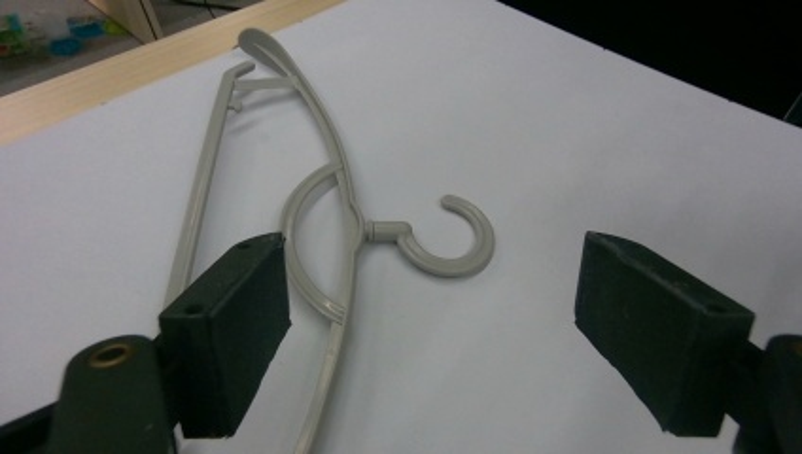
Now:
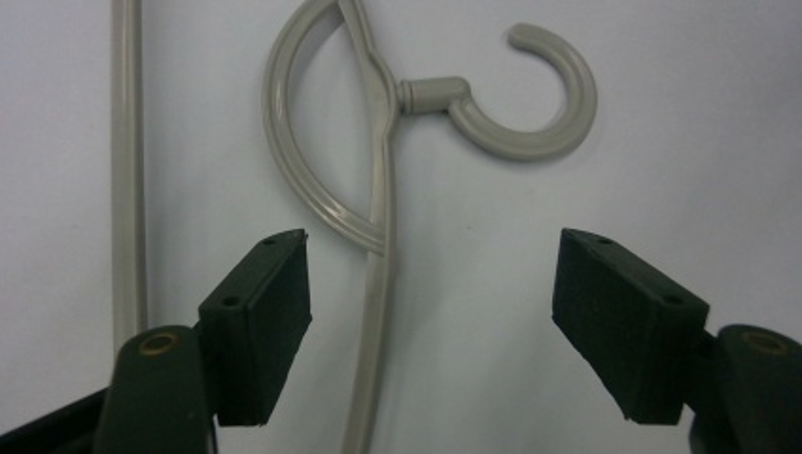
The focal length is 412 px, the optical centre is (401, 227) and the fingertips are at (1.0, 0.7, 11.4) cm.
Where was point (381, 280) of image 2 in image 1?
[337, 340]
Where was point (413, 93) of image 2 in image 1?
[374, 229]
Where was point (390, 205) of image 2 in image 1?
[351, 291]
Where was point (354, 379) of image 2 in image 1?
[307, 414]
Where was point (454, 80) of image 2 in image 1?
[402, 223]
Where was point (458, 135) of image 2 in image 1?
[402, 258]
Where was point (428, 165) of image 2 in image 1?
[380, 274]
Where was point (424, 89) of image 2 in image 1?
[382, 227]
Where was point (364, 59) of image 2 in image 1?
[346, 206]
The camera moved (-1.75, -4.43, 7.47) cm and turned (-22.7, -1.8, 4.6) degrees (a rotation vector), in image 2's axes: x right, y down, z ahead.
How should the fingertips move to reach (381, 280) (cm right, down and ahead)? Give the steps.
Match in image 1: (337, 340)
Lens distortion: small
Corrected for the turn = (337, 340) rotated by (22.7, 1.8, -4.6) degrees = (354, 178)
Parallax in y = 178 − 280 = -102 px
Pixels from centre = 178 − 227 = -49 px
Depth = (focal length × move down − pixels from centre × move ahead) / parallax = (412 × (-4.43) − (-49) × 7.47) / (-102) = (-1825.16 − (-366.03)) / (-102) = -1459.13 / (-102) = 14.3 cm
Right of the camera = (x − centre x) × depth / focal length = (381 − 401) × 14.3 / 412 = -0.7 cm
Down from the camera = (y − centre y) × depth / focal length = (280 − 227) × 14.3 / 412 = 1.8 cm
From the fingertips = (right, down, depth) − fingertips = (-0.7, 1.8, 14.3) − (1.0, 0.7, 11.4) = (-1.7, 1.1, 2.9) cm
Would closing now pinch that exact spot? no
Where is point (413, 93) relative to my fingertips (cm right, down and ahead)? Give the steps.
Match in image 1: (374, 229)
Lens distortion: small
Corrected for the turn = (374, 229) rotated by (22.7, 1.8, -4.6) degrees = (379, 59)
Parallax in x = 379 − 413 = -34 px
Pixels from centre = 379 − 401 = -22 px
Depth = (focal length × move right − pixels from centre × move ahead) / parallax = (412 × (-1.75) − (-22) × 7.47) / (-34) = (-721 − (-164.34)) / (-34) = -556.66 / (-34) = 16.4 cm
Right of the camera = (x − centre x) × depth / focal length = (413 − 401) × 16.4 / 412 = 0.5 cm
Down from the camera = (y − centre y) × depth / focal length = (93 − 227) × 16.4 / 412 = -5.3 cm
From the fingertips = (right, down, depth) − fingertips = (0.5, -5.3, 16.4) − (1.0, 0.7, 11.4) = (-0.5, -6.0, 5.0) cm
Would closing now pinch that exact spot? no
